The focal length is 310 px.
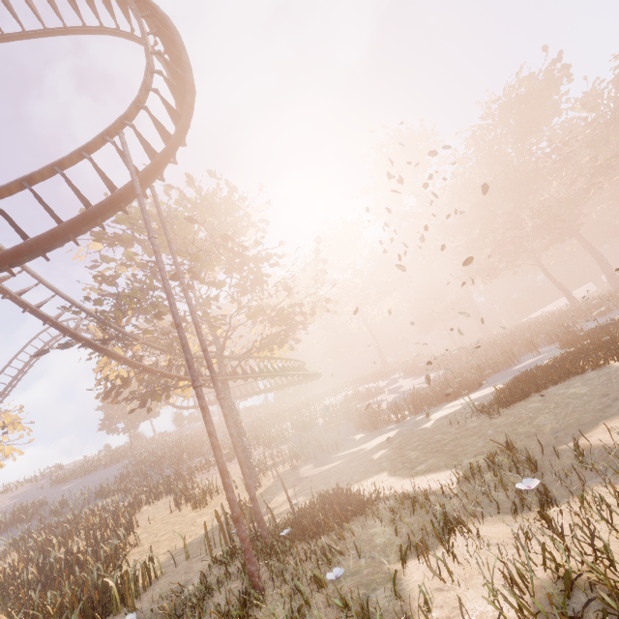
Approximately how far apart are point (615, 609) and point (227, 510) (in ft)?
53.0

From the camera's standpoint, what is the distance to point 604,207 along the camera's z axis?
5897cm

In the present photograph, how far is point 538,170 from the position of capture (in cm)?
4172

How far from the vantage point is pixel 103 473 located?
4178 cm

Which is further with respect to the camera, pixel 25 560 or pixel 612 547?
pixel 25 560

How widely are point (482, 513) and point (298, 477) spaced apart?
1325 centimetres

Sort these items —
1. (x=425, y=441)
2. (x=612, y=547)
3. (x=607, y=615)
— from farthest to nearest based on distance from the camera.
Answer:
(x=425, y=441) > (x=612, y=547) > (x=607, y=615)

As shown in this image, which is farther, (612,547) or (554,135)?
(554,135)

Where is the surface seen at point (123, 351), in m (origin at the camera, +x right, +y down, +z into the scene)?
(-10.56, 2.39, 17.55)

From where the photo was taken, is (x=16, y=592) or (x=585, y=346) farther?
(x=16, y=592)

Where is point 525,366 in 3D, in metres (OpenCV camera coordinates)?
(13.06, 3.42, 18.70)

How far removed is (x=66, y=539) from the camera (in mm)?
17578

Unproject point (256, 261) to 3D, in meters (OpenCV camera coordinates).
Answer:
(-2.72, -2.47, 16.00)

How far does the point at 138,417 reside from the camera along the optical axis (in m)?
51.2

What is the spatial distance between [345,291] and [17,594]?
4236 centimetres

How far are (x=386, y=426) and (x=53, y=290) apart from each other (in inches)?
814

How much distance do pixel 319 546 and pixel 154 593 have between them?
5.99 metres

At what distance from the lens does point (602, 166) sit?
40.2 meters

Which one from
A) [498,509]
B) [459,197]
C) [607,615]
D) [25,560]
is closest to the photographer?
[607,615]

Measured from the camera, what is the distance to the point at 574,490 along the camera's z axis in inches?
177

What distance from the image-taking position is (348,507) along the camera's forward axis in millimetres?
6621

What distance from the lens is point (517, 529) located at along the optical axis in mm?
4199

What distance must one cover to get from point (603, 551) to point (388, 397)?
87.5 ft
